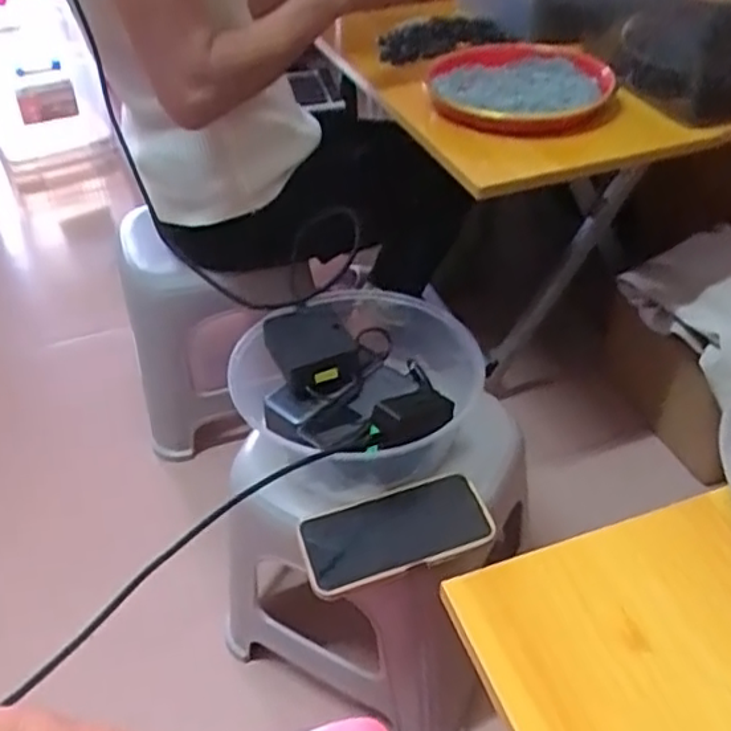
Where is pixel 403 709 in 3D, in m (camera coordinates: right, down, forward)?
(0.040, 0.361, 0.783)

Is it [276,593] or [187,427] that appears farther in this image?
[187,427]

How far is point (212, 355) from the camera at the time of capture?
46.06 inches

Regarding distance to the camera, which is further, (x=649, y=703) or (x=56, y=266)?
(x=56, y=266)

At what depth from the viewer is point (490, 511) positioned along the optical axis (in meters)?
0.73

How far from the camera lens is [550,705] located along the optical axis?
0.36m

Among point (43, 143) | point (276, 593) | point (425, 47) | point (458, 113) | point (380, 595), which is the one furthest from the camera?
point (43, 143)

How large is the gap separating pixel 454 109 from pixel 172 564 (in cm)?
63.6

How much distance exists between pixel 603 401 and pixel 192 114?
0.88m

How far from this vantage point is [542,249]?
1.29 m

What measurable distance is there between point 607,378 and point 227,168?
2.613 ft

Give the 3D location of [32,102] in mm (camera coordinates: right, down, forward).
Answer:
(-917, -724, 2053)

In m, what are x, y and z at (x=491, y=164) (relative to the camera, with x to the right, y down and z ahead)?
(0.153, -0.243, 0.903)

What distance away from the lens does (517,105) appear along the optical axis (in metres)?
0.86

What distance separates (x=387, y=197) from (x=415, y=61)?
0.656ft

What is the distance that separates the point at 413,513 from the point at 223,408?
0.49 meters

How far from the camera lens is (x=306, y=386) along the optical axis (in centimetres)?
72.8

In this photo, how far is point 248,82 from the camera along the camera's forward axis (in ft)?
2.72

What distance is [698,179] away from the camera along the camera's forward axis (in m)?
1.14

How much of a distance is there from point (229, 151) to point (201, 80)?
0.10 metres

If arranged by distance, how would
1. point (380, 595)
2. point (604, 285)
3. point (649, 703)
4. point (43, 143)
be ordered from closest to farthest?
1. point (649, 703)
2. point (380, 595)
3. point (604, 285)
4. point (43, 143)

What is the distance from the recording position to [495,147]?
89.2 centimetres

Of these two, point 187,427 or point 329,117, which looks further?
point 329,117
